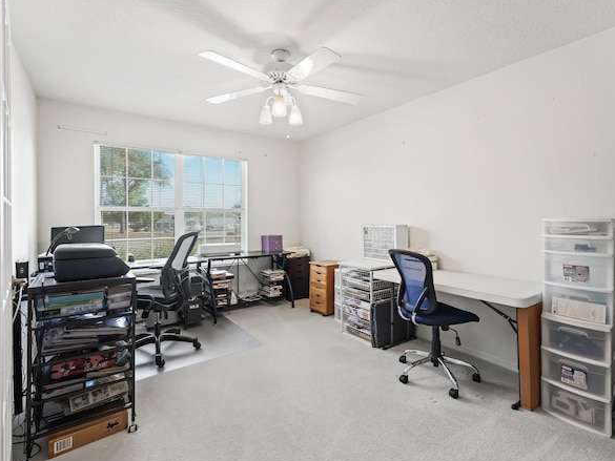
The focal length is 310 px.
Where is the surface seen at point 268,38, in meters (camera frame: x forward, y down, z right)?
(2.20, -1.37, -0.28)

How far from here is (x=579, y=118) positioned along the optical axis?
7.45ft

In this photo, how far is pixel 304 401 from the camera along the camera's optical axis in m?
2.20

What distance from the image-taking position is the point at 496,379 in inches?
98.7

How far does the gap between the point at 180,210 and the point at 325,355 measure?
109 inches

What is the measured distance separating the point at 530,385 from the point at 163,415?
2416 mm

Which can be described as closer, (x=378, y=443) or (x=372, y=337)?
(x=378, y=443)

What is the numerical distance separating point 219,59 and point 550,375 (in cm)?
298

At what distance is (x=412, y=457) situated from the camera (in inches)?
66.9

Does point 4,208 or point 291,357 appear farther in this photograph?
point 291,357

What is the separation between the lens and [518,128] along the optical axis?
8.55ft

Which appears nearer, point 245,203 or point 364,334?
point 364,334

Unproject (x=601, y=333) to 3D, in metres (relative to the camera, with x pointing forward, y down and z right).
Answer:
(1.89, 0.62, 1.77)

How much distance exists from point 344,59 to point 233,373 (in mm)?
2725

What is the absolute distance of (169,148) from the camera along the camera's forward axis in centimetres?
419

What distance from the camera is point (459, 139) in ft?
9.95

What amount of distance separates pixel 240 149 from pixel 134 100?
1.64m

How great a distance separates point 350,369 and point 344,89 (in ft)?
8.63

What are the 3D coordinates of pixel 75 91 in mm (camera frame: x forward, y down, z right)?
(3167, -1409, -2356)

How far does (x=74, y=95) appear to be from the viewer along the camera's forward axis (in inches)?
128

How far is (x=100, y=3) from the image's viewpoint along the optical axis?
6.10ft

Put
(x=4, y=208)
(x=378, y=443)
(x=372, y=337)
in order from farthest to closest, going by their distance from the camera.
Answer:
(x=372, y=337)
(x=378, y=443)
(x=4, y=208)

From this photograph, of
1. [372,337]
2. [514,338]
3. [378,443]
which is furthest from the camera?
[372,337]
